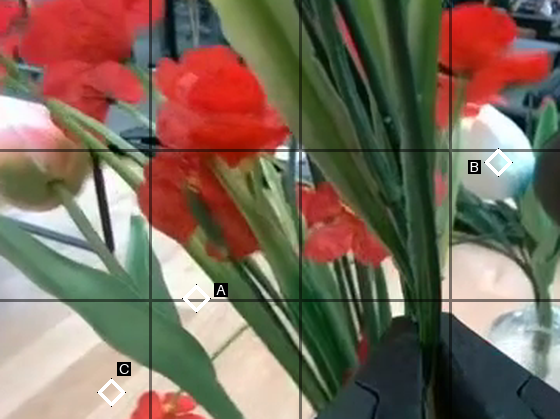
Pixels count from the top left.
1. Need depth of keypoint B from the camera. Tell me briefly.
About 20.7cm from the camera.
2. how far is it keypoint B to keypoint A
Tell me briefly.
Around 35.3cm.
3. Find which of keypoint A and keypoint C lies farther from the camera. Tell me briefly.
keypoint A
